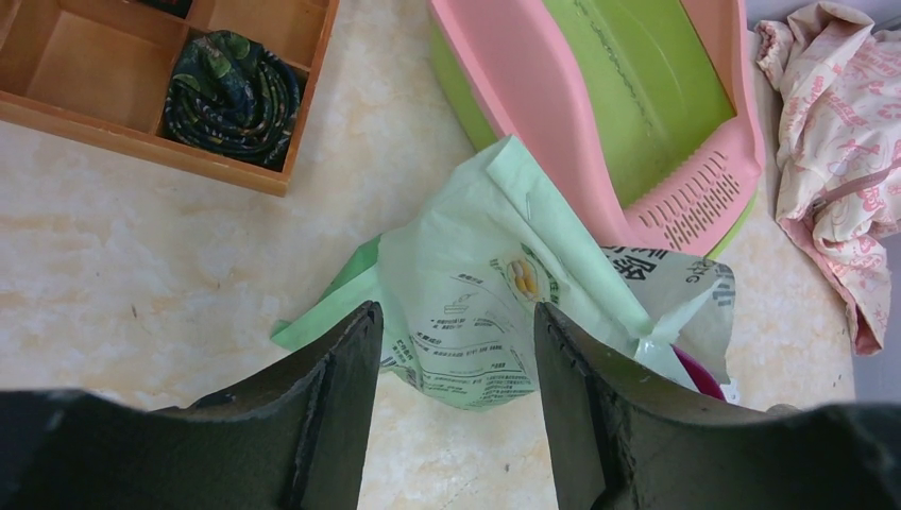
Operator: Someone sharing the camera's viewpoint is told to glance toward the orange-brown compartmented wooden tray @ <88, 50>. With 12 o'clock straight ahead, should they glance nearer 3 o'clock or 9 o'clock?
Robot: 9 o'clock
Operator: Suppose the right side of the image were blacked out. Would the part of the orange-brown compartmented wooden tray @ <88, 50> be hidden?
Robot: no
